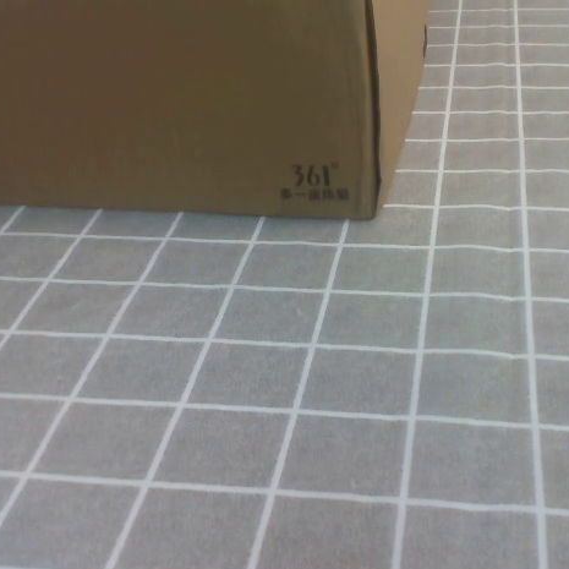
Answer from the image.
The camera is 0.22 meters above the table.
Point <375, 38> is 0.10 meters above the table.
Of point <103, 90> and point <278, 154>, point <103, 90> is higher.
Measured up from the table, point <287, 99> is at 0.07 meters.
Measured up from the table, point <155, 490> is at 0.00 meters.
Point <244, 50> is 0.09 meters above the table.
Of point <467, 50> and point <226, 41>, point <226, 41> is higher.
